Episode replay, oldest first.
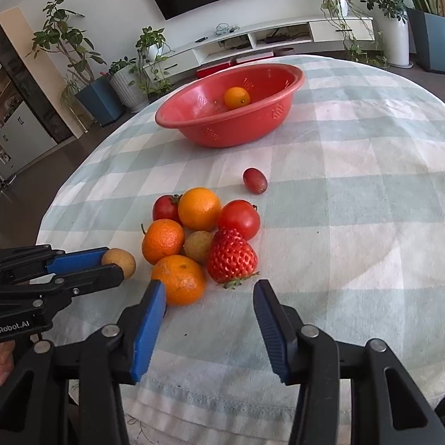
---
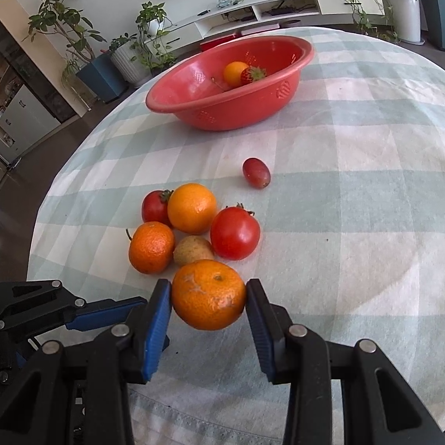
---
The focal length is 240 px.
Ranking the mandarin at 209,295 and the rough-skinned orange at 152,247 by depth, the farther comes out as the rough-skinned orange.
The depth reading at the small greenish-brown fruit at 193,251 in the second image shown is 6 inches.
